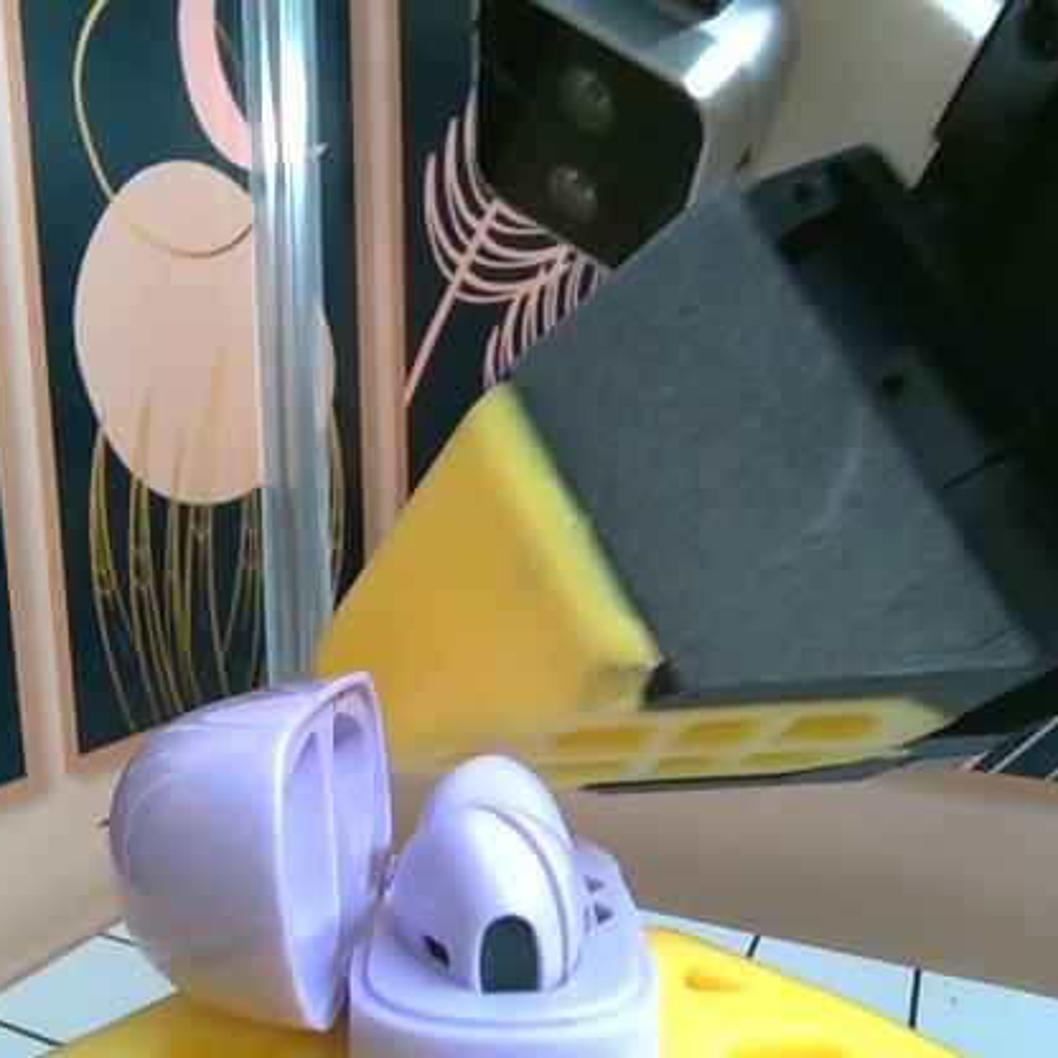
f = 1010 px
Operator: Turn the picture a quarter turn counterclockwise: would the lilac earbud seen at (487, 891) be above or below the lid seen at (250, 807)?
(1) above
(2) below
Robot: 1
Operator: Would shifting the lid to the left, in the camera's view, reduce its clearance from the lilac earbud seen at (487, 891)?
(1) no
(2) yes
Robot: 1
